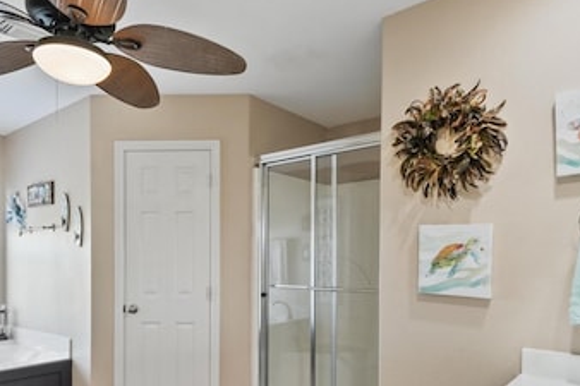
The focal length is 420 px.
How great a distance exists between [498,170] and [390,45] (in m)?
0.85

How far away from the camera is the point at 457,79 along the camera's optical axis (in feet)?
6.27

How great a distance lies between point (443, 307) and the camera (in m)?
1.80

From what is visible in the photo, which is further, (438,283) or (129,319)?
(129,319)

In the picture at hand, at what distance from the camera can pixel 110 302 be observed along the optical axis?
3.07 m

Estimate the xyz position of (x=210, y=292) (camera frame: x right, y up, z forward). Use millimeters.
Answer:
(-571, -741, 3036)

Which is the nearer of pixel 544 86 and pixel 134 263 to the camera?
pixel 544 86

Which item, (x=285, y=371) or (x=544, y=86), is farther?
(x=285, y=371)

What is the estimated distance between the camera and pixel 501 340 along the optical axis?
1592 mm

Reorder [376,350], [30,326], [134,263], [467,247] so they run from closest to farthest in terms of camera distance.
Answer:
1. [467,247]
2. [376,350]
3. [134,263]
4. [30,326]

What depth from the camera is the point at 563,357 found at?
142 cm

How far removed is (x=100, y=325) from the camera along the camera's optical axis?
3.05m

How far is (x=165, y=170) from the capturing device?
3.20m

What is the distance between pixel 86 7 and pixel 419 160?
4.53 feet

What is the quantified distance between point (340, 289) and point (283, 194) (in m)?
0.83

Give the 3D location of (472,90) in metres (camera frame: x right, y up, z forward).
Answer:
(0.78, 0.42, 1.84)

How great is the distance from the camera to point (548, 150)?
5.29 ft

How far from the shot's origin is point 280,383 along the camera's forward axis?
2914mm

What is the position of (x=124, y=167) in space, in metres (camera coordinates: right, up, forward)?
(-1.18, 0.15, 3.21)

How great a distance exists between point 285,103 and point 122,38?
1793mm

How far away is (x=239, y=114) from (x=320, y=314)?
5.08ft

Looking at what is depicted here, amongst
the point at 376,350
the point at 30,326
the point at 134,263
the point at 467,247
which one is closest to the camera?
the point at 467,247

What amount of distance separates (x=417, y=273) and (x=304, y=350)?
136 cm
